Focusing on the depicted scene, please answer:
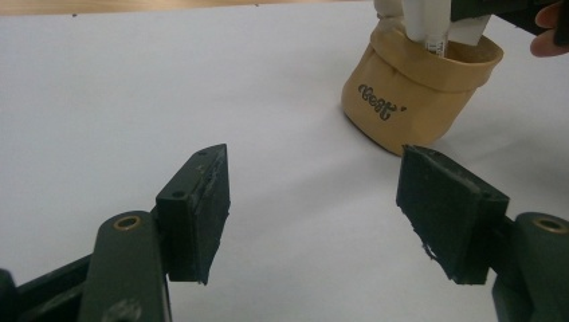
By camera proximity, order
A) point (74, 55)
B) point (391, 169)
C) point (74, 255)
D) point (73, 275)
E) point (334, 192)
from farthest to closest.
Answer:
point (74, 55) → point (391, 169) → point (334, 192) → point (74, 255) → point (73, 275)

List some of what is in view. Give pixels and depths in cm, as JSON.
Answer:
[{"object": "pouch", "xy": [418, 87], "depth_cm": 17.6}]

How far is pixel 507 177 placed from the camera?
0.714 feet

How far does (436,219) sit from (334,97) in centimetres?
18.9

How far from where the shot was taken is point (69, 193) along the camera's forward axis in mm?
158

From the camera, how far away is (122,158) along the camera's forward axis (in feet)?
0.589

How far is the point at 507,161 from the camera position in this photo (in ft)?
0.757

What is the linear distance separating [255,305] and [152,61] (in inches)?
8.73

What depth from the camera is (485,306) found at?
5.83 inches

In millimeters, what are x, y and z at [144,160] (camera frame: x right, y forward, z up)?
(-87, 181, 0)

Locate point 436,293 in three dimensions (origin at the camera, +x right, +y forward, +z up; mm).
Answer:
(79, 149, -68)

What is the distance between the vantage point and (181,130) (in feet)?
0.665

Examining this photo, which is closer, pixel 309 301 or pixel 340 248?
pixel 309 301

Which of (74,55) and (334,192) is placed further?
(74,55)

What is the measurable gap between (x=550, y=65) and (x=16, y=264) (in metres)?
0.556

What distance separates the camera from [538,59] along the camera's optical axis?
1.263 feet

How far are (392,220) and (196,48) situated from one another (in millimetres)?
232

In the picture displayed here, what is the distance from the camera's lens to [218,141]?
20.1 cm
